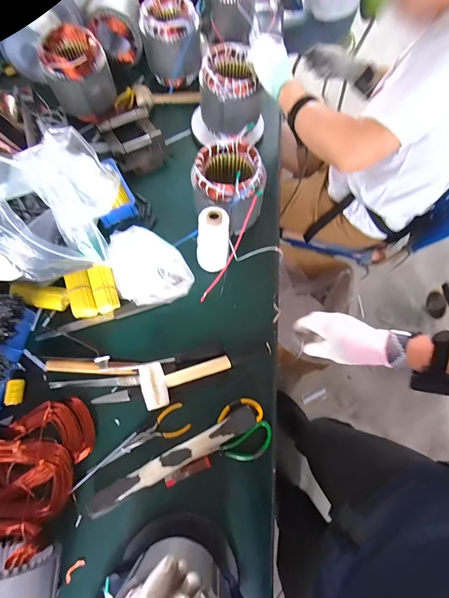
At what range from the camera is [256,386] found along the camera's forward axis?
0.643 meters

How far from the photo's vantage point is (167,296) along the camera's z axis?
2.192ft

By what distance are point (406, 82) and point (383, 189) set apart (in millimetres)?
247

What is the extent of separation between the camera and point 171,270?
714mm

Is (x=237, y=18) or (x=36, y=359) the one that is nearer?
(x=36, y=359)

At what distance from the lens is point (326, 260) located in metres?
1.134

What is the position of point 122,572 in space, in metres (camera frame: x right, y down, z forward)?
(-0.166, 0.444, 0.525)

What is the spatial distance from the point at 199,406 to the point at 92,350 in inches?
9.51

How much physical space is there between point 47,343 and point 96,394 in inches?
5.97

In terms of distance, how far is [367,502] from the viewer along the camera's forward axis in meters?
0.445

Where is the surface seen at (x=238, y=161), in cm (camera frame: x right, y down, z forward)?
(2.9, -29.9, 67.6)

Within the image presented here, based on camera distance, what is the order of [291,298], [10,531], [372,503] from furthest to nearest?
[291,298]
[10,531]
[372,503]

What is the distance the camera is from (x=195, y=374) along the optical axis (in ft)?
2.059

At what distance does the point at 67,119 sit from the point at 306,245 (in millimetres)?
844

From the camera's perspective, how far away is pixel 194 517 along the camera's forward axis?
0.572 metres

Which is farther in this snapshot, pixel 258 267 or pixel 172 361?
pixel 258 267

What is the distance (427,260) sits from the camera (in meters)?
1.589

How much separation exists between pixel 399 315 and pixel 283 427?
804mm

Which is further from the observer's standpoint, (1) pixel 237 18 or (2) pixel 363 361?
(1) pixel 237 18

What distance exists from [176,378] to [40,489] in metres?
0.289

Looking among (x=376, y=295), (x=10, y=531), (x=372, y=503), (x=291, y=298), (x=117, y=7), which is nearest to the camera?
(x=372, y=503)

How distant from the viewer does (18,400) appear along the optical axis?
2.020 ft

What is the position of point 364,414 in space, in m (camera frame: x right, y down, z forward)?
(0.582, 0.481, 1.331)
